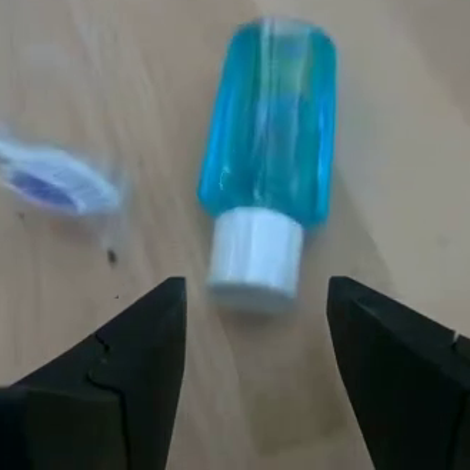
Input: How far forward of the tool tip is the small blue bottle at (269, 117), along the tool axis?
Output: The small blue bottle at (269, 117) is 3.4cm ahead.
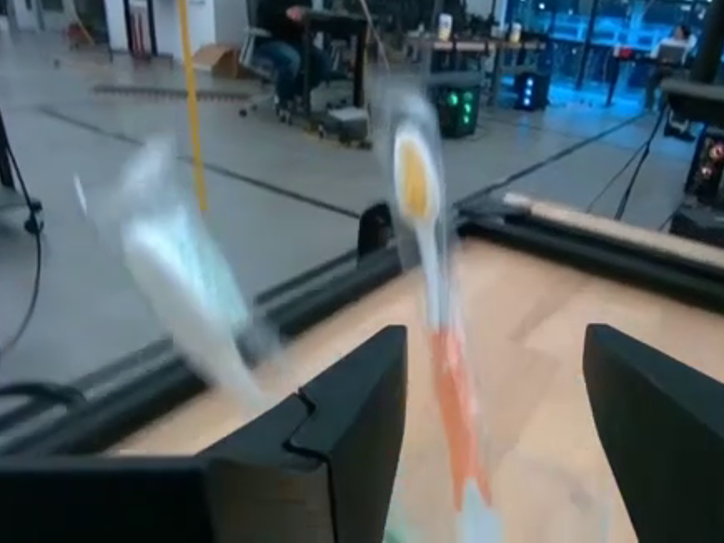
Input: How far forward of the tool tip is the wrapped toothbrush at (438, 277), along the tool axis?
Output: The wrapped toothbrush at (438, 277) is 6.6cm ahead.
